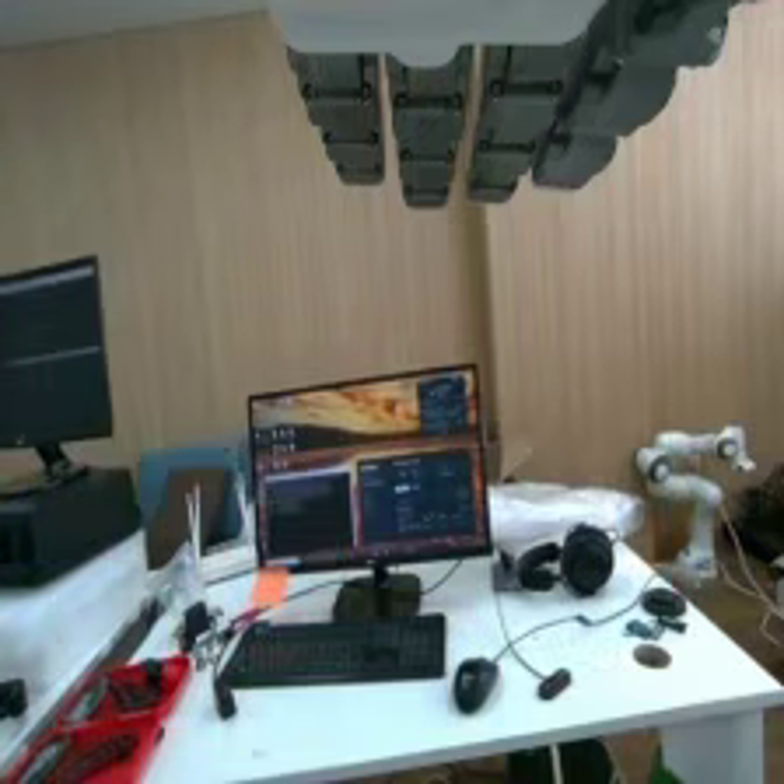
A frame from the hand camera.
Measured end to end, the monitor at (376, 470) is approximately 0.519 metres.
